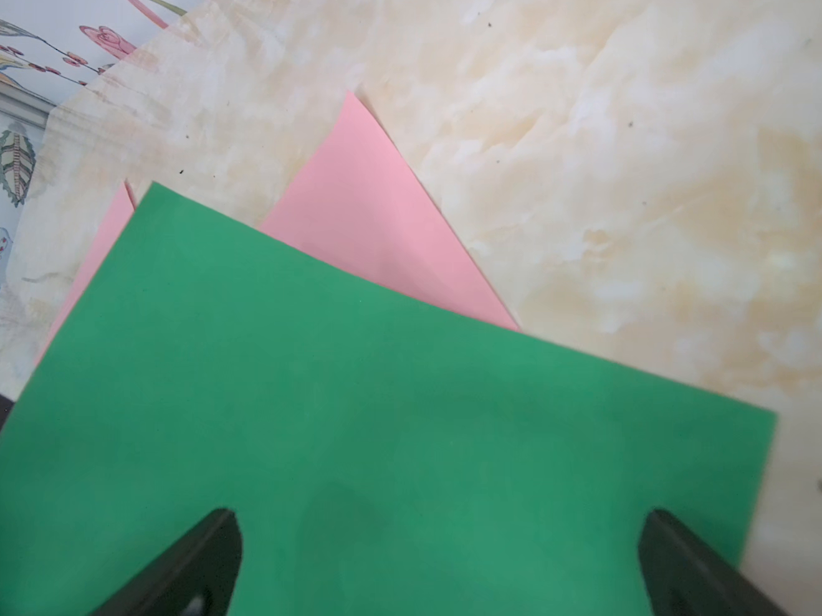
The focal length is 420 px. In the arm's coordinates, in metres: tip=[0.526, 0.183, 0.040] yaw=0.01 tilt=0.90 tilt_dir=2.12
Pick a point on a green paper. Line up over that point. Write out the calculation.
Green paper: pixel (443, 463)
Spot straight below the gripper: (491, 521)
Error right in the picture ~ -0.016 m
Error up in the picture ~ 0.013 m
Picture right, in the arm's axes = (cos(yaw), sin(yaw)) = (cos(0.01), sin(0.01)) = (1.000, 0.010)
Picture up, in the arm's axes = (-sin(yaw), cos(yaw)) = (-0.010, 1.000)
Move = error right * picture right + error up * picture up = -0.016 * (1.000, 0.010) + 0.013 * (-0.010, 1.000) = (-0.016, 0.013) m
Target = tip + move = (0.526, 0.183) + (-0.016, 0.013) = (0.510, 0.196) m
Distance to move = sqrt((-0.016)**2 + 0.013**2) = 0.021 m
Lined up before the move (within 0.02 m)? 0.021 >= 0.02, so no
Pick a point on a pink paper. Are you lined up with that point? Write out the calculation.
Pink paper: pixel (356, 212)
Spot straight below the gripper: (491, 521)
Error right in the picture ~ -0.061 m
Error up in the picture ~ 0.104 m
Picture right, in the arm's axes = (cos(yaw), sin(yaw)) = (cos(0.01), sin(0.01)) = (1.000, 0.010)
Picture up, in the arm's axes = (-sin(yaw), cos(yaw)) = (-0.010, 1.000)
Move = error right * picture right + error up * picture up = -0.061 * (1.000, 0.010) + 0.104 * (-0.010, 1.000) = (-0.062, 0.103) m
Target = tip + move = (0.526, 0.183) + (-0.062, 0.103) = (0.464, 0.286) m
Distance to move = sqrt((-0.062)**2 + 0.103**2) = 0.120 m
Lined up (within 0.02 m)? 0.120 >= 0.02, so no
